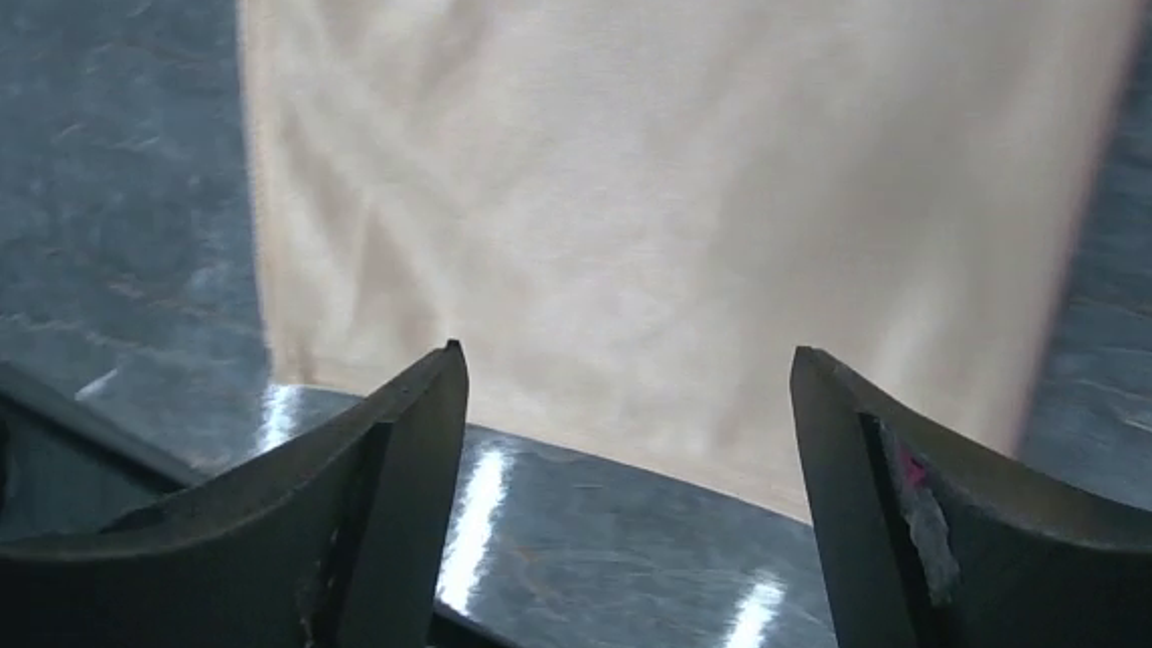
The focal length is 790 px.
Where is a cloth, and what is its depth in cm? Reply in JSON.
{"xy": [657, 79], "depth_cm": 21.7}
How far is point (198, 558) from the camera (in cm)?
5.9
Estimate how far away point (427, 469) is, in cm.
12.0
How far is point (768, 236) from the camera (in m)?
0.220
